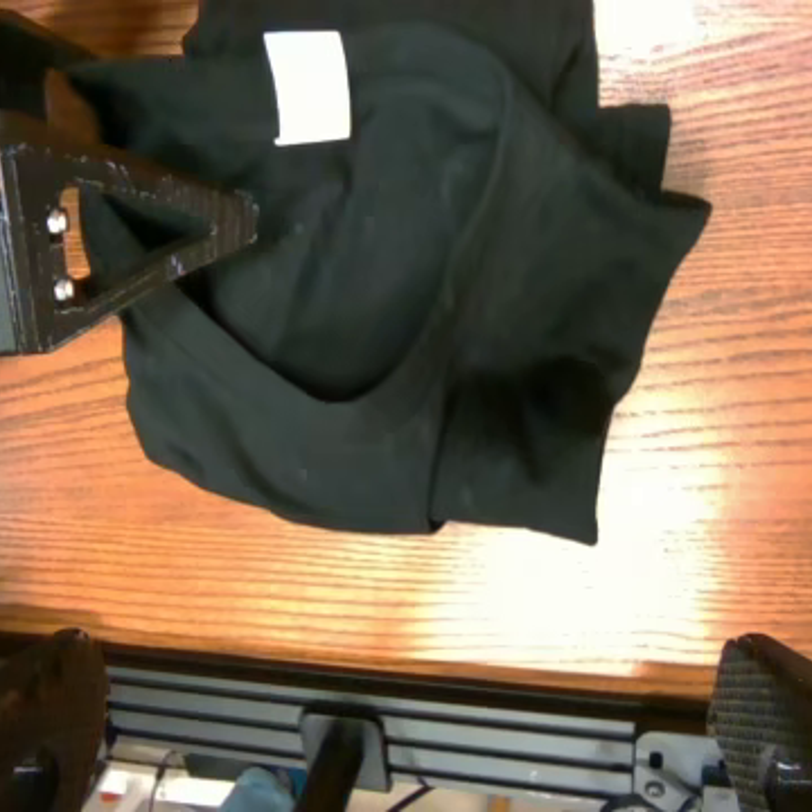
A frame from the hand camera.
(1) The dark fabric at pixel x=382, y=368 is on the left or the right of the end effector?
Solution: Left
(2) What's the approach distance from the fingertips to the dark fabric at pixel x=382, y=368, in cm?
Solution: About 20.8 cm
(3) What's the left-right separation from the fingertips to the white label at pixel x=307, y=53, in cm?
Solution: 3.8 cm left
(4) In the direction the gripper is pointing, how far off is the white label at pixel x=307, y=53, in cm?
Solution: About 21.9 cm
